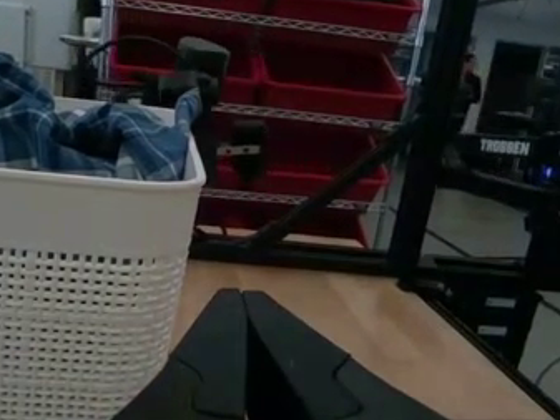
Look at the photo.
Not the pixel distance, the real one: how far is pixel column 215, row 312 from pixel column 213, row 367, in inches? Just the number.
0.9

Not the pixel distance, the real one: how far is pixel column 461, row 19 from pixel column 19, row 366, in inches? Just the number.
29.5

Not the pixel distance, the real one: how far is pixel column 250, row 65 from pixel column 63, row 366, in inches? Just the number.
77.8

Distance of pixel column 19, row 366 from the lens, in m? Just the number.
0.176

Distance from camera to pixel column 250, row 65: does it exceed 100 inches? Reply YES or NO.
NO.

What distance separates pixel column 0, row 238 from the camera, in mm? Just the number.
162

